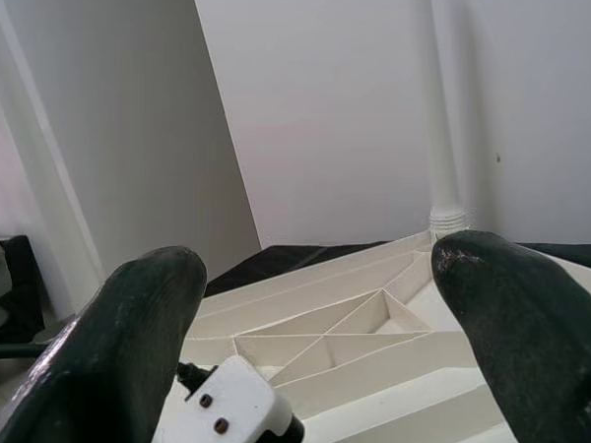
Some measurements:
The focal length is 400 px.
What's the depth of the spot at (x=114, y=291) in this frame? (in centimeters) 7.0cm
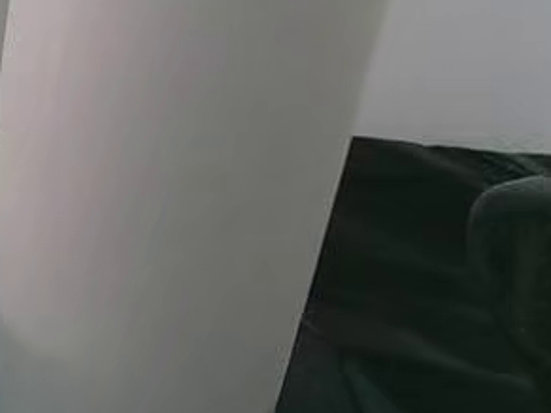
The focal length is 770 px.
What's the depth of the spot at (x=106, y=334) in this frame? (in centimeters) 6.6cm
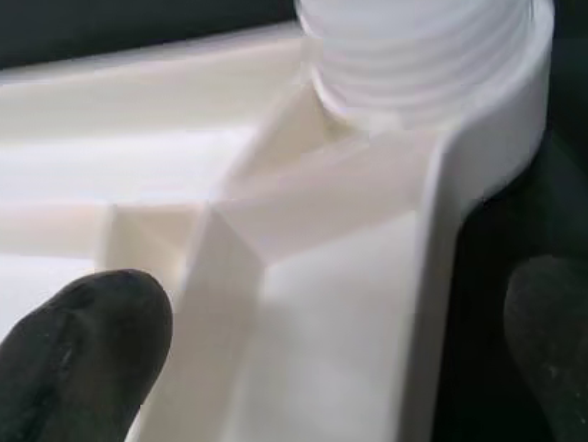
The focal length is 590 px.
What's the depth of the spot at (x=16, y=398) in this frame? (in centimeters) 5.9cm
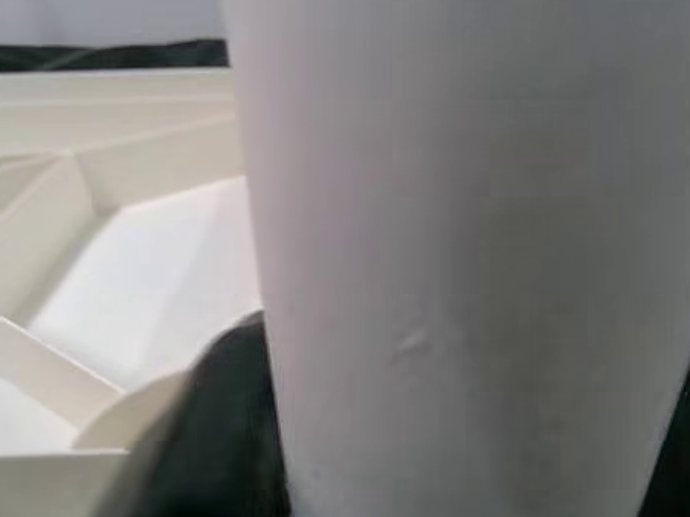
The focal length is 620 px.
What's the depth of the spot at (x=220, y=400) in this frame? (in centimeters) 6.4cm
